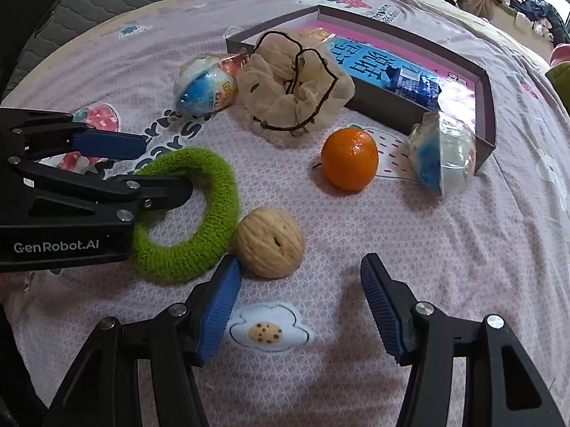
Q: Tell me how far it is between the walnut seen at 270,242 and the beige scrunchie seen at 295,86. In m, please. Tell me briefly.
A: That's roughly 0.131 m.
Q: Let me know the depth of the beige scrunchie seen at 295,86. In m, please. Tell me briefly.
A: It's about 0.187 m away.
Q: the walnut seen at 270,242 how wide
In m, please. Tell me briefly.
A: 0.033 m wide.
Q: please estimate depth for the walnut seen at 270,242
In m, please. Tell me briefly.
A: 0.110 m or so.
